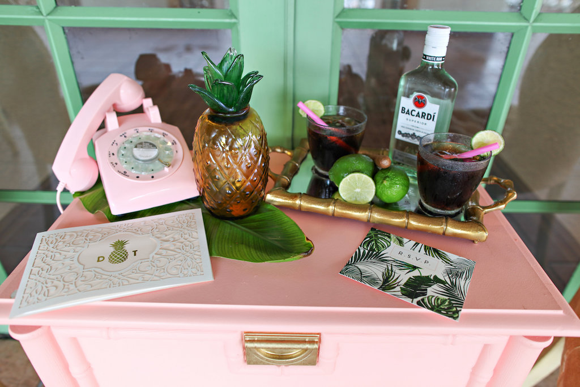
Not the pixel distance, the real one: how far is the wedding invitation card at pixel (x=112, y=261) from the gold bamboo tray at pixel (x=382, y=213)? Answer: Approximately 11.5 in.
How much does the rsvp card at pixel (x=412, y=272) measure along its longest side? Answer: Approximately 4.7 in.
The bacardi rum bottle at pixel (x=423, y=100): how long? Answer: Approximately 7.0 in.
